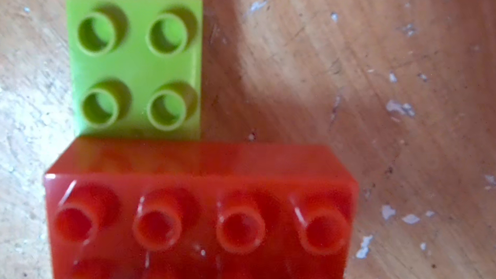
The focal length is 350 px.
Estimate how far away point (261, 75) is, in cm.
10.4
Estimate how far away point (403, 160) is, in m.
0.110
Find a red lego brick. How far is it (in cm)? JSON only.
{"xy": [184, 253], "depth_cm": 7.3}
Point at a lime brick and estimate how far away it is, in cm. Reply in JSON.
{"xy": [135, 36], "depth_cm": 8.0}
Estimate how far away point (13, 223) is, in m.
0.118
